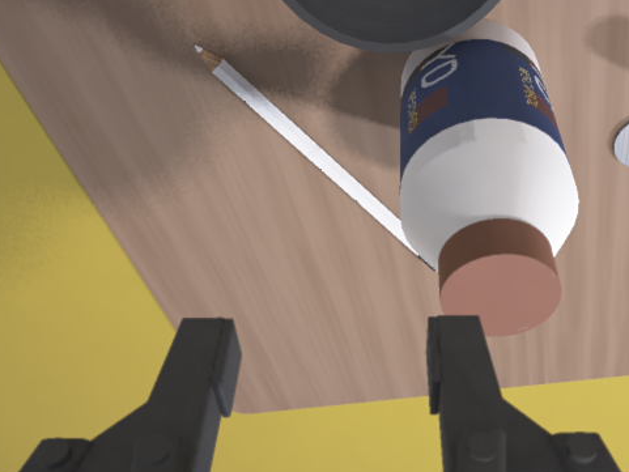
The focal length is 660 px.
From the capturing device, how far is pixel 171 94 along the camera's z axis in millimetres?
253

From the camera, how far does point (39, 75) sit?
0.834 feet

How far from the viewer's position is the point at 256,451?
1.393ft

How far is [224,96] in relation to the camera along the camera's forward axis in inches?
9.89

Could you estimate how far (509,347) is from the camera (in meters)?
0.331

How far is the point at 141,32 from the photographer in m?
0.238

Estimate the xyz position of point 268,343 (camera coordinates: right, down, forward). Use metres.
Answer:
(-0.023, 0.056, 0.346)

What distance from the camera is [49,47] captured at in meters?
0.246

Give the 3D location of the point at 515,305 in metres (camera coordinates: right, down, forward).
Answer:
(0.050, 0.017, 0.160)

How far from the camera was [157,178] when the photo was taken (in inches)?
11.05

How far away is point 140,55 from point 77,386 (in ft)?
0.728
